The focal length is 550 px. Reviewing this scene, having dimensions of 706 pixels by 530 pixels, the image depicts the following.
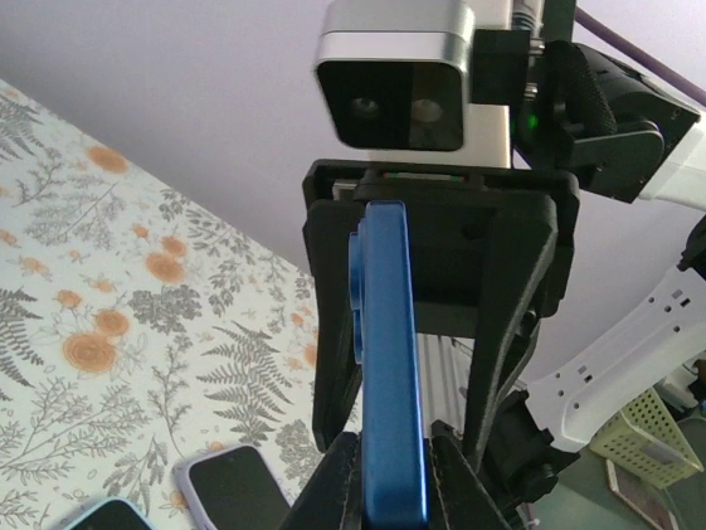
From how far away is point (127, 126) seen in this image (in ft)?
2.376

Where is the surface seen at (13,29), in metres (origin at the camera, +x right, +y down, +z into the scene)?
(-0.406, -0.282, 0.673)

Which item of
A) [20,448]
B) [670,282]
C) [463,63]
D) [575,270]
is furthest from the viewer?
[575,270]

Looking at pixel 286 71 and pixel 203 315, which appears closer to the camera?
pixel 203 315

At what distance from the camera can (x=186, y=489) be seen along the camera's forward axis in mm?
409

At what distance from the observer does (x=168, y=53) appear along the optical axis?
67.9 centimetres

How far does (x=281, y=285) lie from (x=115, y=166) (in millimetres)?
238

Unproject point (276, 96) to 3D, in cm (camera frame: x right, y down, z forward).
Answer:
(-9.6, -21.4, 69.8)

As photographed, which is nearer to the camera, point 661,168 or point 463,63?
point 463,63

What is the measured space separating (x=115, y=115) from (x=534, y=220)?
679mm

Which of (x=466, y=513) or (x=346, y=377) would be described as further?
(x=346, y=377)

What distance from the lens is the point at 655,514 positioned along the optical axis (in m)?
0.839

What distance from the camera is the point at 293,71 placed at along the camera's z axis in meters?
0.682

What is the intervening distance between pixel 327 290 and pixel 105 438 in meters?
0.314

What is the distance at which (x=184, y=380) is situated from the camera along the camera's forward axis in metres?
0.491

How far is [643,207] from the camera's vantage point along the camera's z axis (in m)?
0.749

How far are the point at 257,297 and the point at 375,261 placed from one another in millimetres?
559

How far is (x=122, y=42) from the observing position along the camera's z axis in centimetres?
67.4

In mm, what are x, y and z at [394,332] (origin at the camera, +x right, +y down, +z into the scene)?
(7, 11, 85)

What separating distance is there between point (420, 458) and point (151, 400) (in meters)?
0.427

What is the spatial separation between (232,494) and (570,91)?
0.366m

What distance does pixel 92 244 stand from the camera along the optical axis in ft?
1.785

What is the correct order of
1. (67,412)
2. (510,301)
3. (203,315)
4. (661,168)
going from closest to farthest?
(510,301) < (661,168) < (67,412) < (203,315)
